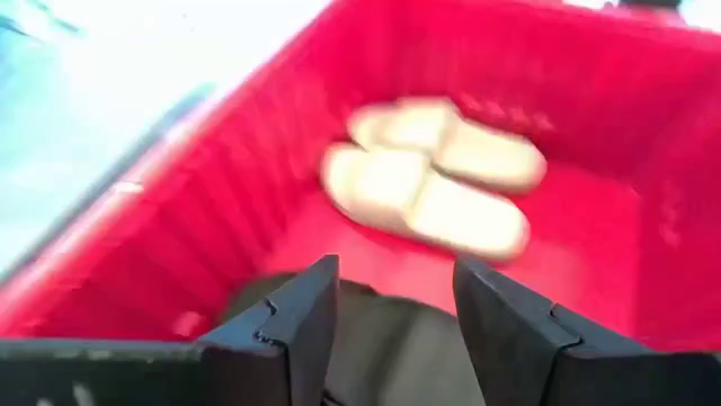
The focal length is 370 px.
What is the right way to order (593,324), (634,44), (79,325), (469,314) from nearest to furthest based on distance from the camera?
(593,324) < (469,314) < (79,325) < (634,44)

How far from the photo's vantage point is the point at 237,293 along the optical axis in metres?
0.36

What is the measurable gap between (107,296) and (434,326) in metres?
0.23

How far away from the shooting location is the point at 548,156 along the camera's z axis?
42.5 centimetres

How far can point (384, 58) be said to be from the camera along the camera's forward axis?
0.43 m

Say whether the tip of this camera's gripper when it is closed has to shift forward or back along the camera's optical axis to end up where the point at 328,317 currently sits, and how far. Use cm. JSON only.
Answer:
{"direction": "back", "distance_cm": 2.4}

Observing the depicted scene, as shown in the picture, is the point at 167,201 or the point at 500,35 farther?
the point at 500,35

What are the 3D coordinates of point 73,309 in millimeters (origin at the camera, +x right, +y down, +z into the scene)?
(-173, 61, 216)

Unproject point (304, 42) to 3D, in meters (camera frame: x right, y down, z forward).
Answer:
(-0.053, -0.146, 0.323)

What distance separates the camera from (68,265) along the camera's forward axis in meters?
0.21

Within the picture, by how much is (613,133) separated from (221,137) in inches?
14.92

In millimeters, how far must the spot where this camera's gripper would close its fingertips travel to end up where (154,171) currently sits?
206

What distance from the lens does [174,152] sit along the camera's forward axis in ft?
0.83

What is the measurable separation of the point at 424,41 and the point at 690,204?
29.2 centimetres

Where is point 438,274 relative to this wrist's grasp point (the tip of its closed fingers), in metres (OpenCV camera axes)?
(0.064, 0.048, 0.250)

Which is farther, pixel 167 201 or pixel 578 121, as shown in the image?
pixel 578 121

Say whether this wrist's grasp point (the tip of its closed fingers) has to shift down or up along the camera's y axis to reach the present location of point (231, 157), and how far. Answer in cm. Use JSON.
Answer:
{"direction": "up", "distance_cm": 5.9}

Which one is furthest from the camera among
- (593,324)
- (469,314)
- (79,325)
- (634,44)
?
(634,44)

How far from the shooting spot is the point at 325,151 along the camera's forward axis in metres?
0.42

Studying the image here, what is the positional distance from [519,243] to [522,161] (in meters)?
0.10

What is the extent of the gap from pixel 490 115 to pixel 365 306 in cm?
26.6

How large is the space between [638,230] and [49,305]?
492mm

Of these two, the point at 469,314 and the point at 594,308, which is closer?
the point at 469,314

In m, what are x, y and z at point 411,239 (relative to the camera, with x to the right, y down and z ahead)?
(0.049, 0.034, 0.377)

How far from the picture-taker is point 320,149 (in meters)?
0.41

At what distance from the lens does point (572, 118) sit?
1.250ft

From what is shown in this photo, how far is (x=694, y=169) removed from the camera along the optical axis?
31.6 centimetres
